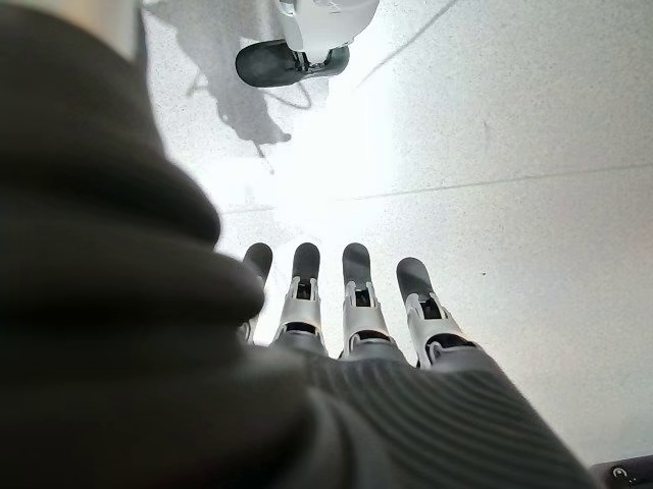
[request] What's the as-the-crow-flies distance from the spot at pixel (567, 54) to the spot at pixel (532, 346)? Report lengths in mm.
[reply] ~539 mm
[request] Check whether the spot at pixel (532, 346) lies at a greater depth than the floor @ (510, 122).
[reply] Yes.
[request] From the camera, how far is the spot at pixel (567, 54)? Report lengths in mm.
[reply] About 473 mm from the camera.
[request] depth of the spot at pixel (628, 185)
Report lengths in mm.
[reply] The spot at pixel (628, 185) sits about 515 mm away.
